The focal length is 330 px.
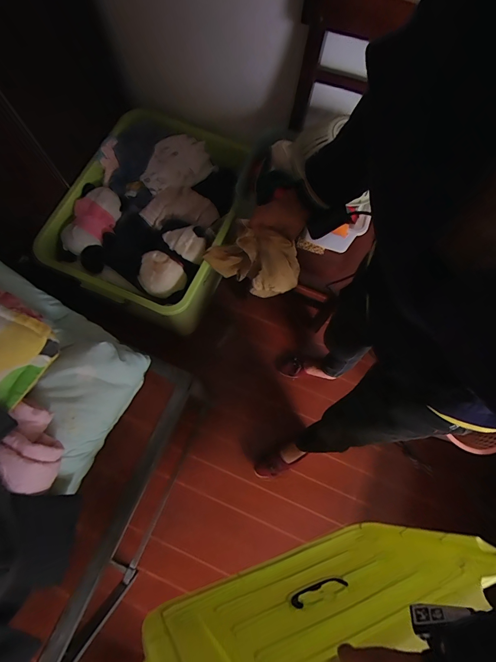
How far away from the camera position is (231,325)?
1269 millimetres

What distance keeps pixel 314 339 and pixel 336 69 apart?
85.8cm

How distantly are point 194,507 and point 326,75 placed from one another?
1.31 meters

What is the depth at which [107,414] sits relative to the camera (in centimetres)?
52.8

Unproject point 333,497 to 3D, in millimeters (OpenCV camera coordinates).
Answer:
(298, 578, 1137)

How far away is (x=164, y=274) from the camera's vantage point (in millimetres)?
938

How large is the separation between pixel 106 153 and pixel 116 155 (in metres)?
0.04

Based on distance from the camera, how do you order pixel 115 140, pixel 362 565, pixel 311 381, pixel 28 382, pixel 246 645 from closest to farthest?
pixel 28 382, pixel 246 645, pixel 362 565, pixel 115 140, pixel 311 381

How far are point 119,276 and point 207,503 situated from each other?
80.7cm

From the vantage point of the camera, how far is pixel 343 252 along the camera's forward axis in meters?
0.95

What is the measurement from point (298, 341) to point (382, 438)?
28.03 inches

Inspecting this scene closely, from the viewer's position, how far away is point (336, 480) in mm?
1153

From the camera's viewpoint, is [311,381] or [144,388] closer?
[144,388]

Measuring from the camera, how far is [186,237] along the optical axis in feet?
3.17

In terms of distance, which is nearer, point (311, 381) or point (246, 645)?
point (246, 645)

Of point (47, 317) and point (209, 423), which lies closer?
point (47, 317)

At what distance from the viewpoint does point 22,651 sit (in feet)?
1.44

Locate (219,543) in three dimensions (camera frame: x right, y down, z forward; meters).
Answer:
(-0.096, 0.708, 1.090)

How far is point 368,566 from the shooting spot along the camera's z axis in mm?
697

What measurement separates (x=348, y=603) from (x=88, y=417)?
556mm

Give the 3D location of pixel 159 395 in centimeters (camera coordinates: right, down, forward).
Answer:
(-17.4, 12.8, 64.4)

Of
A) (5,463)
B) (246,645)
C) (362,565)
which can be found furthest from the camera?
(362,565)

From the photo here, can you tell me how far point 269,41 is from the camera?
2.742ft
